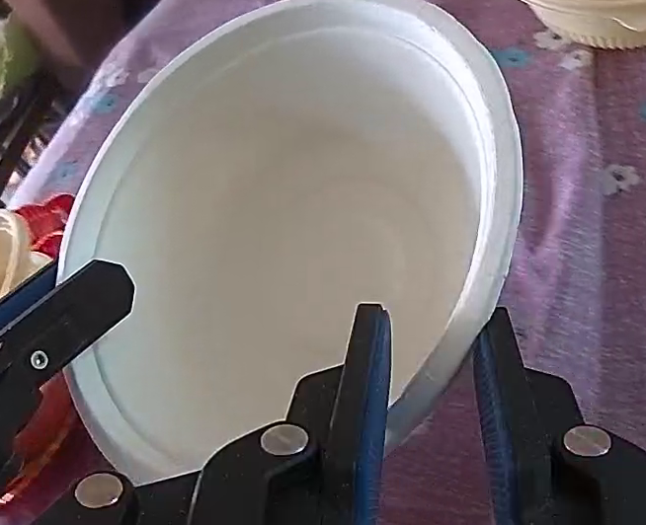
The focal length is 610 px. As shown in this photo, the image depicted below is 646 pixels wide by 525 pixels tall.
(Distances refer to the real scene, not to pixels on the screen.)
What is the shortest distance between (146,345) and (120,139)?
0.069 meters

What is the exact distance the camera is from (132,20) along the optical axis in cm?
145.9

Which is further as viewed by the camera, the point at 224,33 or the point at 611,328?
the point at 611,328

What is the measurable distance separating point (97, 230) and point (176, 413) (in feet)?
0.219

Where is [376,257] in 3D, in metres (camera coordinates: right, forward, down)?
(0.016, 0.178, -0.002)

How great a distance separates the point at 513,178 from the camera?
12.1cm

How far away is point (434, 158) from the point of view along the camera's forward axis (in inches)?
6.48

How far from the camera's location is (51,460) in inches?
10.68

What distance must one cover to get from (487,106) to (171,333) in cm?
12.3

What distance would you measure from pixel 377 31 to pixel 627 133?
0.510 feet

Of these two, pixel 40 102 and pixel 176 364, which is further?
pixel 40 102

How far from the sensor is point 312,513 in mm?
76

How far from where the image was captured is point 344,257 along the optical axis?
0.184 meters

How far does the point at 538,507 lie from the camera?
0.234ft

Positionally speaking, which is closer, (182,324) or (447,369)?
(447,369)

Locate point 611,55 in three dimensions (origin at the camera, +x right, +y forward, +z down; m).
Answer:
(0.153, 0.283, -0.108)

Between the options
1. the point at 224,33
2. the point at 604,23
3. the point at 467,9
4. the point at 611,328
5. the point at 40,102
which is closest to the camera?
the point at 224,33

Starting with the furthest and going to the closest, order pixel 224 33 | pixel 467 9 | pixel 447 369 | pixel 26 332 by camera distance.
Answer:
pixel 467 9 → pixel 224 33 → pixel 26 332 → pixel 447 369

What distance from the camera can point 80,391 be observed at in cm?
16.8

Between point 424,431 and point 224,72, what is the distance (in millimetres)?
149

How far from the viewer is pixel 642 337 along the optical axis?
20.3 cm

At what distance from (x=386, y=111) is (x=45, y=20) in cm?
142.5

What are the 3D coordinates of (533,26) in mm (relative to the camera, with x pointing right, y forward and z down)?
(122, 321, -138)
